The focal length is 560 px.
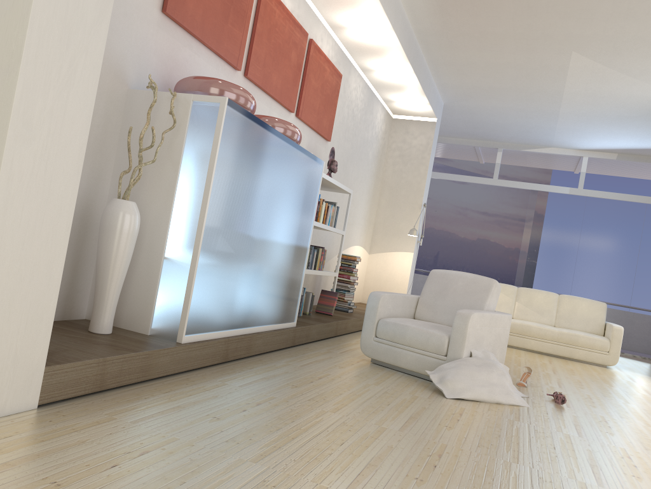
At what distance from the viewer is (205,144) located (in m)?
3.18

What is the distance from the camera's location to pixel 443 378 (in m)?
3.85

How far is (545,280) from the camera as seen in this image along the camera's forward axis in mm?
10595

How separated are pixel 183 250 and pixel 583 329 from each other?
660 centimetres

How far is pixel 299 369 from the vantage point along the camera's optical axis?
3799 millimetres

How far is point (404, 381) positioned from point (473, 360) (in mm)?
526

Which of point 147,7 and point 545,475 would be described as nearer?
point 545,475

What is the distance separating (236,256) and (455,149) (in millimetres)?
9215

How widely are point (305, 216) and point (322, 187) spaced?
1.67m

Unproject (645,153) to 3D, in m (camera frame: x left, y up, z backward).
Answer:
(-5.68, 1.61, -10.01)

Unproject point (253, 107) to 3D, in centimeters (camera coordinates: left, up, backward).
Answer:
(46, 88, -363)

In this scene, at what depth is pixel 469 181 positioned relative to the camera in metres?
11.2

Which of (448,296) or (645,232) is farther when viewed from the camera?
(645,232)

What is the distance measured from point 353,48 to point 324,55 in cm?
75

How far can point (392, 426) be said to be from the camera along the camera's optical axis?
111 inches

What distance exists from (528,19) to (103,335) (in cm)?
521

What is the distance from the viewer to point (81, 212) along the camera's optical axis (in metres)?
3.18

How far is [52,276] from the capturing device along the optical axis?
2.15 metres

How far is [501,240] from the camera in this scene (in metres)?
17.1

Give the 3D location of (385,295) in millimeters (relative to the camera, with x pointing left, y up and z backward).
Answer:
(-491, -413, -4608)

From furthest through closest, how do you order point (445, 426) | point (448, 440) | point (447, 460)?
point (445, 426)
point (448, 440)
point (447, 460)

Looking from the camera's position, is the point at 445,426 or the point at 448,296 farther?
the point at 448,296

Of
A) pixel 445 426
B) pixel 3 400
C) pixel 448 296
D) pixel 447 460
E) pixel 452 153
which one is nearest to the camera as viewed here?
pixel 3 400
